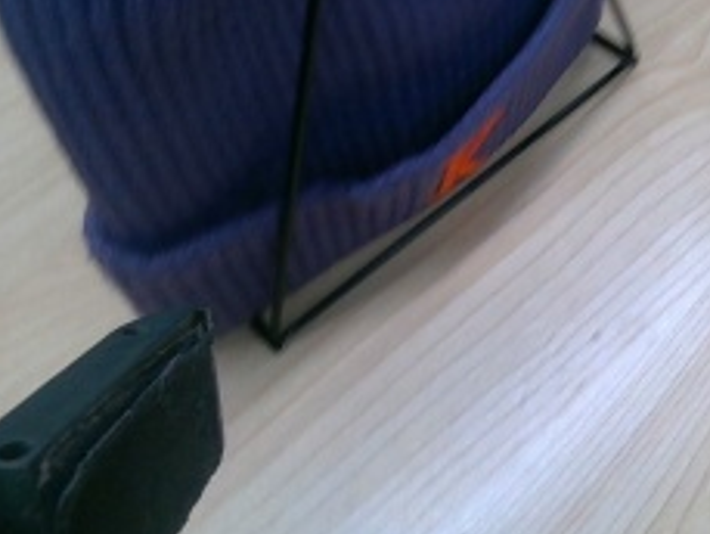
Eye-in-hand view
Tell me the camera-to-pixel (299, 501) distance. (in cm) around 21.7 cm
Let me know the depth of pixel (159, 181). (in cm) around 18.6 cm
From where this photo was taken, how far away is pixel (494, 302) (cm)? around 23.6 cm
